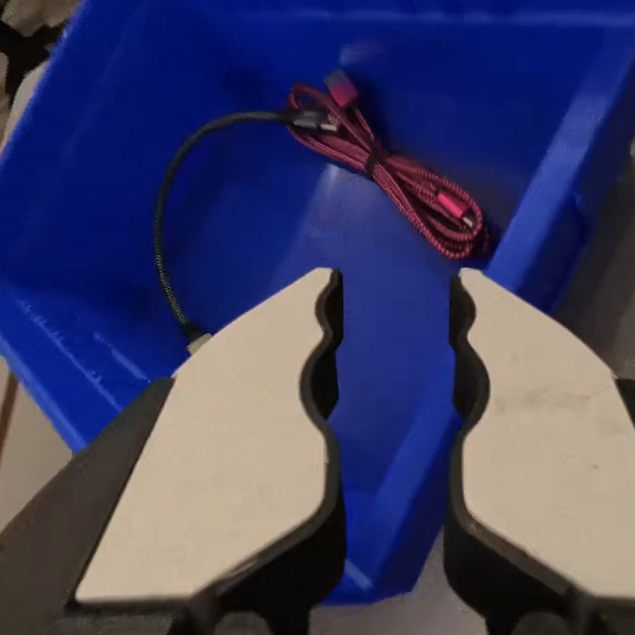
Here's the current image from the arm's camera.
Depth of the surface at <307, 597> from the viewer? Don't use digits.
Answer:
seventy-four millimetres
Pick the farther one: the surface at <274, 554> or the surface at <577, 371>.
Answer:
the surface at <577, 371>
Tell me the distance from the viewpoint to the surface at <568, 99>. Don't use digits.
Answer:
two hundred fifteen millimetres
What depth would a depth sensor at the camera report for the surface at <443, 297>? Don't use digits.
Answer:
two hundred forty-six millimetres
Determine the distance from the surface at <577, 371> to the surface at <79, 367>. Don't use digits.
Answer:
two hundred twenty-nine millimetres
